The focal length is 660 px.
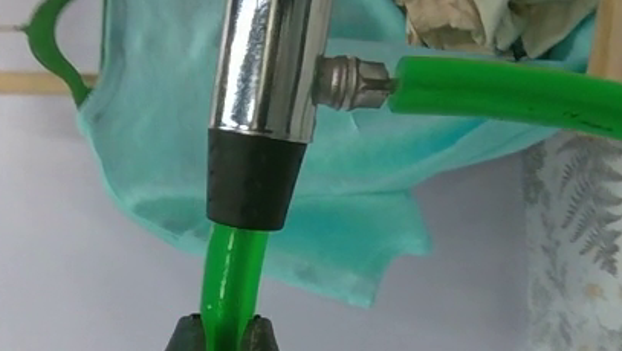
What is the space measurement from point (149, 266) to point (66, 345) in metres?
0.12

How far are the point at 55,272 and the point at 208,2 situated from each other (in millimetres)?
303

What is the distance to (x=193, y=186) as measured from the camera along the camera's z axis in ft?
1.55

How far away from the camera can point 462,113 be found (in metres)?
0.14

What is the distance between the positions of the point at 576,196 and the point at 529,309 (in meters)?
0.14

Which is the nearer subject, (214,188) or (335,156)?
(214,188)

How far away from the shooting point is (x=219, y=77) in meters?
0.13

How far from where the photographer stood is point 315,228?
0.48m

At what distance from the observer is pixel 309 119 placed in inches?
5.22

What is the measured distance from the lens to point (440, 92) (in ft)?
0.46

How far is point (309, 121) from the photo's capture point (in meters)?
0.13

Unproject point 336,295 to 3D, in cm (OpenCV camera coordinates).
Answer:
(1.7, 8.1, 44.3)

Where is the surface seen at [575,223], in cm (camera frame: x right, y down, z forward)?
(24.1, 4.6, 63.1)

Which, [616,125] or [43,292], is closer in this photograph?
[616,125]

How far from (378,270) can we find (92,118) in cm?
24.6

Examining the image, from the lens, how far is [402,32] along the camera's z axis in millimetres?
688

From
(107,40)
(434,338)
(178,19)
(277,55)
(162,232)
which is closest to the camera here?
(277,55)

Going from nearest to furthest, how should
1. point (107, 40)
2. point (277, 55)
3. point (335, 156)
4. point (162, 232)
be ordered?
1. point (277, 55)
2. point (162, 232)
3. point (335, 156)
4. point (107, 40)

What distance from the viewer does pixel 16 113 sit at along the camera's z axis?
65.3 centimetres

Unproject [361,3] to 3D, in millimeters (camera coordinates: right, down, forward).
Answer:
(48, -169, 684)

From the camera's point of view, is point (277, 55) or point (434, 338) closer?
point (277, 55)

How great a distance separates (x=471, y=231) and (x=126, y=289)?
14.62 inches

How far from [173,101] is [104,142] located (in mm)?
69
